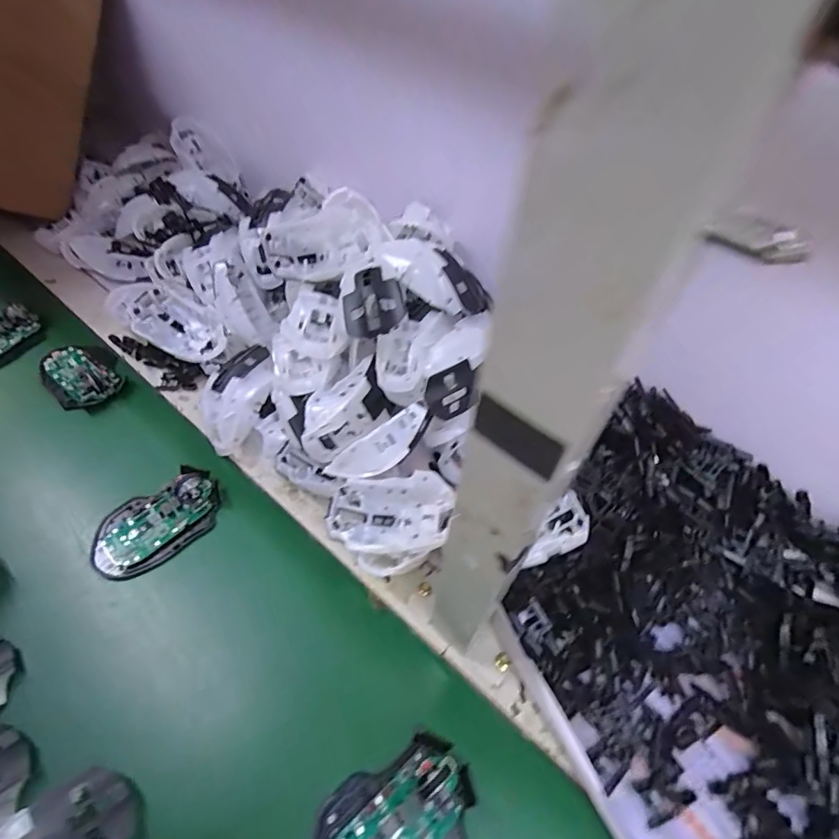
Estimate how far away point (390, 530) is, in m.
0.382
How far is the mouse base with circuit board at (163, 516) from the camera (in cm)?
43.5
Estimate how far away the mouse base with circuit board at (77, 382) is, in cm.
53.8
